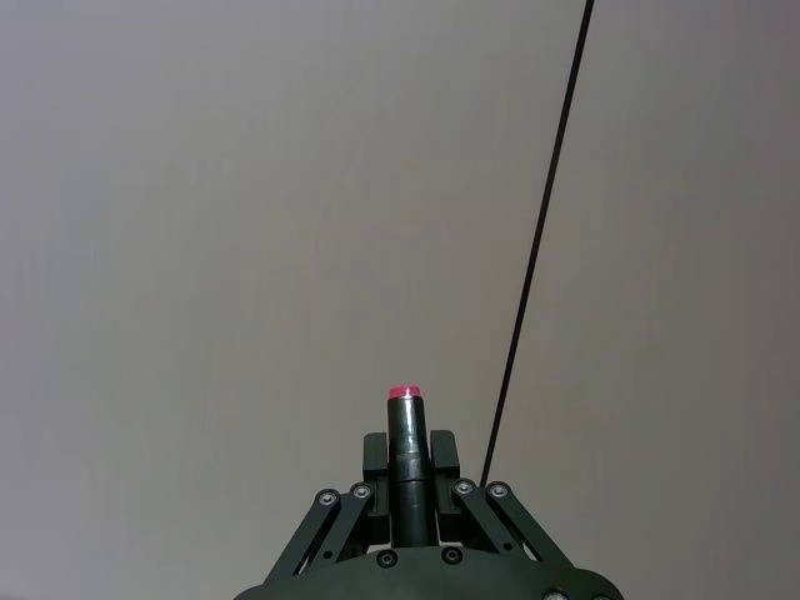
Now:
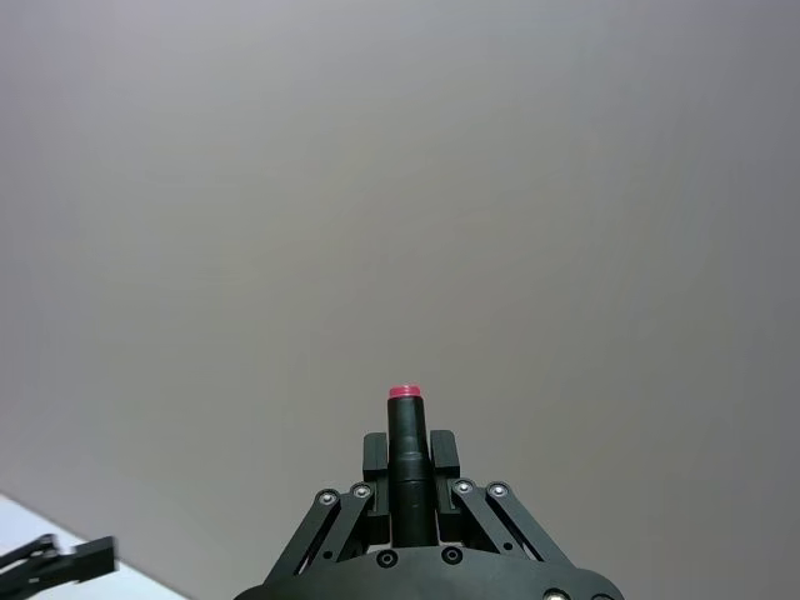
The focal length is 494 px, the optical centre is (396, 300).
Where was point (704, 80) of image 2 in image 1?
out of view
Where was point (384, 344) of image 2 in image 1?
[46, 236]
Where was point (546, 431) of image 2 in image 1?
[231, 317]
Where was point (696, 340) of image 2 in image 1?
[355, 218]
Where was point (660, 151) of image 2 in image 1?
[314, 21]
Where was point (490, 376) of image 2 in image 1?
[170, 265]
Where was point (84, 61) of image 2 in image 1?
out of view
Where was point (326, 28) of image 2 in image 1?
out of view
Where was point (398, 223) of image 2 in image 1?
[40, 86]
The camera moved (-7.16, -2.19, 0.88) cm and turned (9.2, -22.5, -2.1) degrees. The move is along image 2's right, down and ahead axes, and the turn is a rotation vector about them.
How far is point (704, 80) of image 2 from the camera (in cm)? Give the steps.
Match in image 1: out of view, so can't triangulate
Estimated depth ≈ 23.7 cm
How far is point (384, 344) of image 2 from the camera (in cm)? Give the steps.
Match in image 1: (46, 236)
Lens distortion: small
Corrected for the turn = (46, 236) rotated by (-9.2, 22.5, 2.1) degrees = (286, 313)
Shift in x = 286 - 384 = -98 px
Pixels from centre = 286 - 396 = -110 px
Depth = (focal length × move right - pixels from centre × move ahead) / shift = (494 × (-7.16) - (-110) × 0.88) / (-98) = (-3537.04 - (-96.8)) / (-98) = -3440.24 / (-98) = 35.1 cm
